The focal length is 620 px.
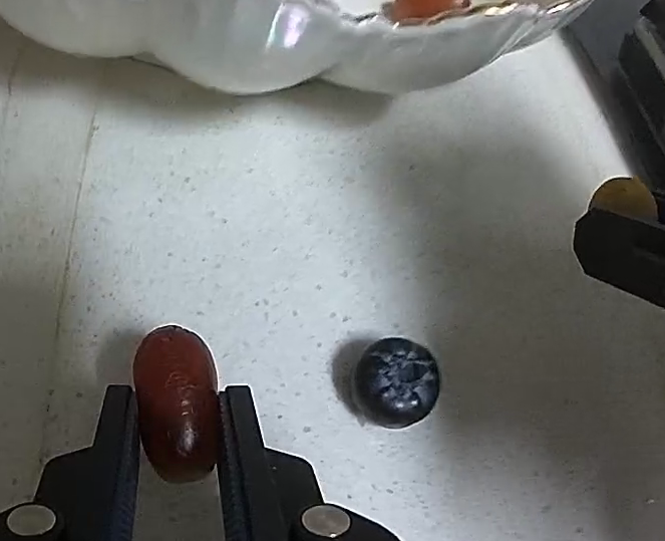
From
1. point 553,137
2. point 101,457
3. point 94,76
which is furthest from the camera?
point 553,137

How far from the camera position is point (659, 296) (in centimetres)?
13.2

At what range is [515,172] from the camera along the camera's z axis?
21.2 cm

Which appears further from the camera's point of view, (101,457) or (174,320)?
(174,320)

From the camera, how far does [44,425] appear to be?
0.127 metres

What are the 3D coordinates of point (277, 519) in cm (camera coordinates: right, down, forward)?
(-0.6, 3.5, 8.3)

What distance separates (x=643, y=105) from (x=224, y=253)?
0.702 feet

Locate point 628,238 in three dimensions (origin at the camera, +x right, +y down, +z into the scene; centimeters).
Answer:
(7.5, -0.7, 14.2)

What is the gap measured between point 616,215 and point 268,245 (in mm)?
94

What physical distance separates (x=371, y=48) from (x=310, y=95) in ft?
0.205

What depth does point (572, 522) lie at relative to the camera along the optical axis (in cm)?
15.1

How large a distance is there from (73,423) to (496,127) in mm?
175

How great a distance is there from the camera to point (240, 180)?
0.178 metres

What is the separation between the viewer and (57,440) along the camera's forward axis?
0.416 feet

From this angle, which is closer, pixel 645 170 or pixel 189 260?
pixel 189 260

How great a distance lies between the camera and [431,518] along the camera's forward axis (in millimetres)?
142

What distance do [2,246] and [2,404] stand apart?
4.5 cm

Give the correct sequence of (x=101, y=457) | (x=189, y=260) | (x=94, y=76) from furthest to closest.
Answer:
(x=94, y=76) → (x=189, y=260) → (x=101, y=457)

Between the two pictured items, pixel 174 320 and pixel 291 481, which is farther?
pixel 174 320

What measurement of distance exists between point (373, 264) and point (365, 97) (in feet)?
0.224

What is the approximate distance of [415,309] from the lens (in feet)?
0.561

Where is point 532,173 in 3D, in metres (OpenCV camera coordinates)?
(0.073, -0.034, 0.214)

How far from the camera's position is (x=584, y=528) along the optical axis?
0.151 metres
